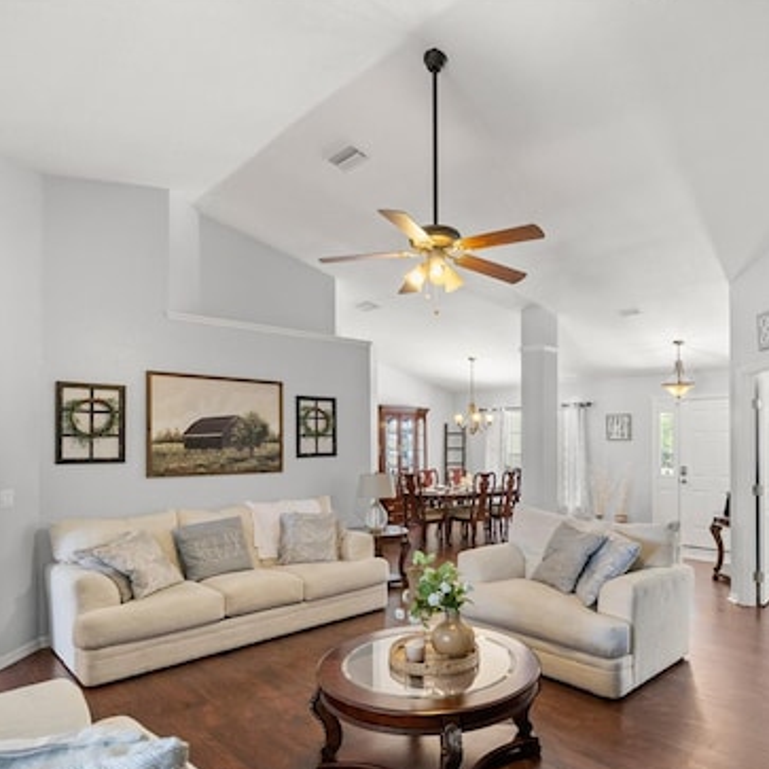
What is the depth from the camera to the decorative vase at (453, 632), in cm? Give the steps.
Edges: (453, 611), (453, 659)
Physical size parallel to the image plane ~ 21.1 cm
Size in the image = 659 - 611 = 48 px
Focal length ~ 610 px
Distance = focal length * physical size / size in the image = 610 * 21.1 / 48 = 268.1 cm
